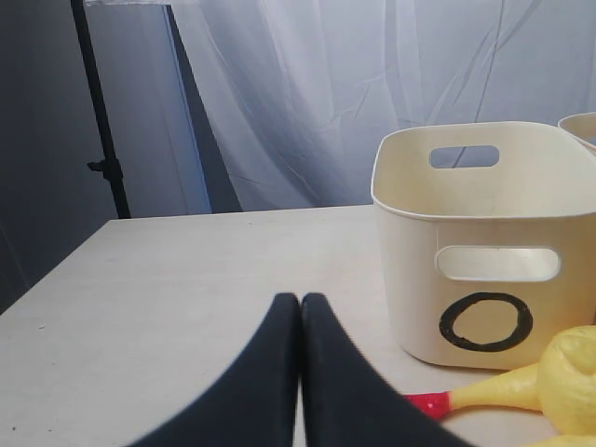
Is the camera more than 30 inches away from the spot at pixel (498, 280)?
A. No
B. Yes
A
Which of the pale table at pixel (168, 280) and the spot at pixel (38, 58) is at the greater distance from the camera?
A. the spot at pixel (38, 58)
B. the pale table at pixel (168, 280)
A
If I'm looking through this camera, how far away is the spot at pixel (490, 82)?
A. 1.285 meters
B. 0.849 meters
B
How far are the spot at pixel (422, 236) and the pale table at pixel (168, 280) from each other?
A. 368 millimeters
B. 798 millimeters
A
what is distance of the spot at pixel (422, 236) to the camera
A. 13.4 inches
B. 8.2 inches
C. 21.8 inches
A
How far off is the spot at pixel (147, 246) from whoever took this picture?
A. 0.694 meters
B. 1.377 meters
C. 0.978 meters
A
